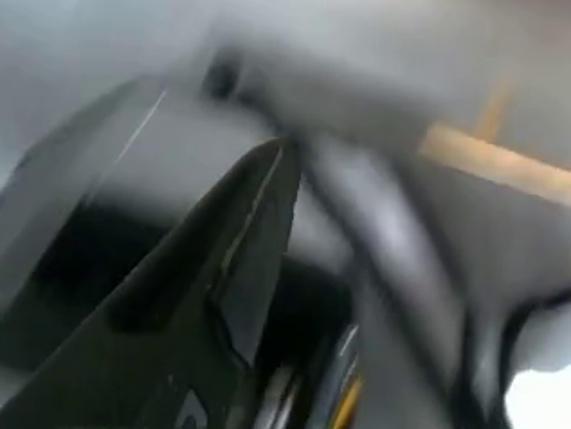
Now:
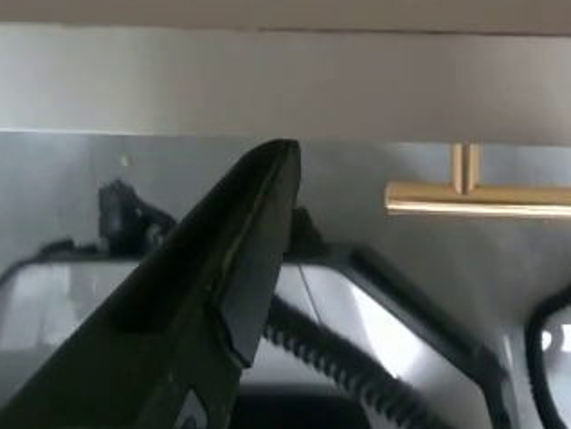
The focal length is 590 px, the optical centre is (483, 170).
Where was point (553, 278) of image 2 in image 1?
[546, 286]
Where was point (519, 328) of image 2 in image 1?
[503, 320]
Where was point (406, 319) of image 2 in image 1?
[419, 226]
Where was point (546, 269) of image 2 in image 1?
[543, 270]
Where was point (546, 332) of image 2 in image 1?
[526, 330]
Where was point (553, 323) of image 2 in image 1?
[535, 323]
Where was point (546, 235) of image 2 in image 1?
[551, 239]
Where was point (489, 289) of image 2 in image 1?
[487, 274]
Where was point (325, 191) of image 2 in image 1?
[374, 145]
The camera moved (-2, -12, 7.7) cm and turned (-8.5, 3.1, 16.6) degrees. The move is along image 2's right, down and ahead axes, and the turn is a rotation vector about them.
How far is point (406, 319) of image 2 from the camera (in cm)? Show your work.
Same point in image 1: (419, 226)
Lens distortion: small
Without the rotation = (419, 226) rotated by (8.5, -3.1, -16.6) degrees = (393, 160)
Shift in y = 160 - 319 = -159 px
Pixels from centre = 160 - 170 = -10 px
Depth = (focal length * move down - pixels from centre * move ahead) / shift = (590 * (-12) - (-10) * 7.7) / (-159) = (-7080 - (-77)) / (-159) = -7003 / (-159) = 44.0 cm
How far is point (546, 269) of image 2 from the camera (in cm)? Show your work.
Same point in image 1: (543, 270)
Lens distortion: small
Without the rotation = (543, 270) rotated by (8.5, -3.1, -16.6) degrees = (524, 166)
Shift in y = 166 - 269 = -103 px
Pixels from centre = 166 - 170 = -4 px
Depth = (focal length * move down - pixels from centre * move ahead) / shift = (590 * (-12) - (-4) * 7.7) / (-103) = (-7080 - (-30.8)) / (-103) = -7049.2 / (-103) = 68.4 cm
